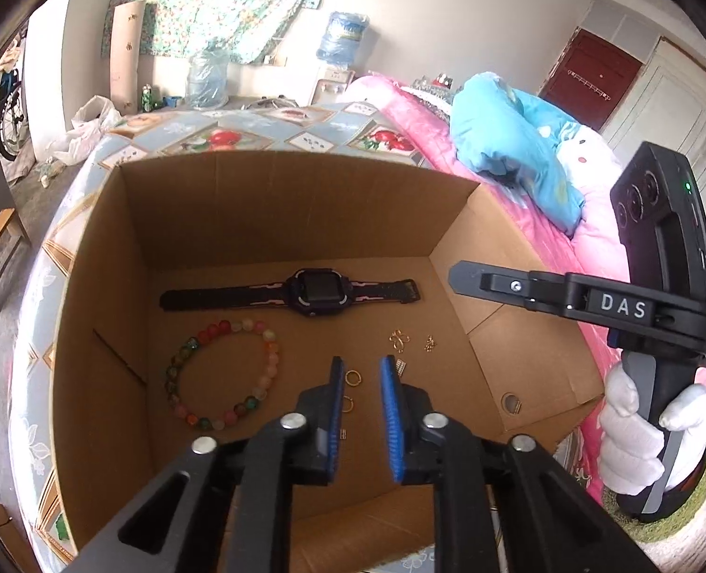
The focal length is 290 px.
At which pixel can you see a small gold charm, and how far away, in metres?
(429,343), 0.256 metres

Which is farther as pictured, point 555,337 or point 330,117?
point 330,117

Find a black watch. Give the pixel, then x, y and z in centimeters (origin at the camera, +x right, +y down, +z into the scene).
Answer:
[311,292], at (-3.3, 0.5, 23.1)

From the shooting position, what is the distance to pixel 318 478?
0.06m

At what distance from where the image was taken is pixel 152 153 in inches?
11.78

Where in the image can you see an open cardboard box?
(100, 273)

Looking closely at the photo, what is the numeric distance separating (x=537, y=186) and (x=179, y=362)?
57.6 centimetres

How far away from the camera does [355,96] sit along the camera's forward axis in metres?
0.66

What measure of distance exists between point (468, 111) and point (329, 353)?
1.552 ft

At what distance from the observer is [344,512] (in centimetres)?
14.4

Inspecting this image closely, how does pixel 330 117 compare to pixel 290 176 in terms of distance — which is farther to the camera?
pixel 330 117

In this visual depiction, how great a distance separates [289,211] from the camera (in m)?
0.21

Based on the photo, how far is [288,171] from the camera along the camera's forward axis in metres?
0.18

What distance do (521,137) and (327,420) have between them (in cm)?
50.4

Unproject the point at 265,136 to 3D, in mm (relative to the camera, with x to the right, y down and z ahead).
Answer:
(-131, -226, 378)

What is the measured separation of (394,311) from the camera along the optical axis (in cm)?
26.3

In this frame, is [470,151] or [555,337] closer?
[555,337]

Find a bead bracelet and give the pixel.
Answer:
(222, 375)

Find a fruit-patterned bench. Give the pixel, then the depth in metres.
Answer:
(246, 131), 0.377 metres

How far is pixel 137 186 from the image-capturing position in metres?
0.14

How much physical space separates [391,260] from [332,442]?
0.24 metres

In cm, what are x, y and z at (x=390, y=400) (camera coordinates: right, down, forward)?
(1.2, 3.7, 8.8)

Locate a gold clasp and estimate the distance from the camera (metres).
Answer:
(399,339), 0.248 metres
